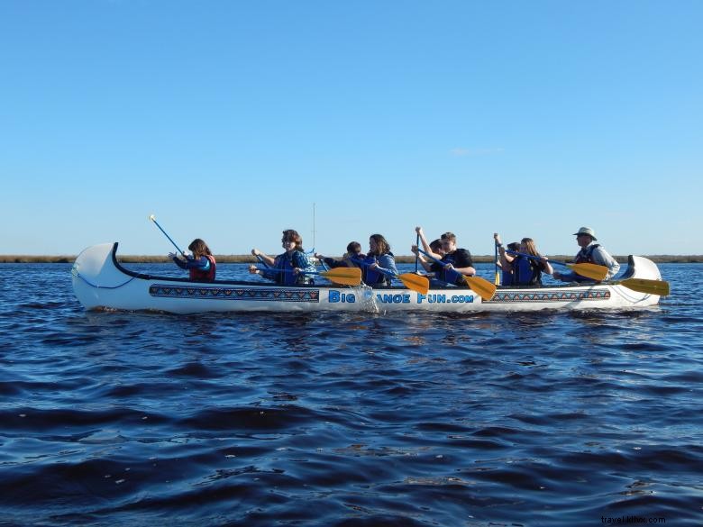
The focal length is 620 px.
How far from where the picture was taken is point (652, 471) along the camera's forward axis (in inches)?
166

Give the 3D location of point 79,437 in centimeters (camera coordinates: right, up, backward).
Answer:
(-214, -137, -488)

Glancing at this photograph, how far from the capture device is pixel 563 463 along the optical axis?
435 cm

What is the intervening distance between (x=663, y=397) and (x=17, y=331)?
10410 millimetres

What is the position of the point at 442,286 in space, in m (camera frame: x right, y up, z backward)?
(2.09, -0.54, -14.18)

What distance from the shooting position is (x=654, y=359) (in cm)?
849

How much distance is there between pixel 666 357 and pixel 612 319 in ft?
14.7

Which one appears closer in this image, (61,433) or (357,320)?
(61,433)

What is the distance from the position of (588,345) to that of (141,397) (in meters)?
6.72

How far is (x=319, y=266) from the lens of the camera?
17609 mm

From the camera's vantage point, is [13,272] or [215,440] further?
[13,272]

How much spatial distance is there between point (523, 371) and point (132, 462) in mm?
4842

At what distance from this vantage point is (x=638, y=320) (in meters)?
13.0

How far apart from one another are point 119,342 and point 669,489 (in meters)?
8.01

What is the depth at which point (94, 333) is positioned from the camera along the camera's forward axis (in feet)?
34.7

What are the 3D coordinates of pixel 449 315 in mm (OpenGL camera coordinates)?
(2103, -1124, -13344)

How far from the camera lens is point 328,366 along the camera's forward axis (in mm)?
7898

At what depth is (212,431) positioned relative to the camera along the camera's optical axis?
5.05 metres

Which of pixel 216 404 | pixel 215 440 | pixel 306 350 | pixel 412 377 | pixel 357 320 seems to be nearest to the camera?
pixel 215 440

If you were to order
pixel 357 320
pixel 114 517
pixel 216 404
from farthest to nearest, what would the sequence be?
pixel 357 320 → pixel 216 404 → pixel 114 517

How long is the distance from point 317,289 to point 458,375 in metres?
6.41

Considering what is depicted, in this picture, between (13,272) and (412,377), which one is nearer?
(412,377)

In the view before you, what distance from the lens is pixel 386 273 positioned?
1398 centimetres
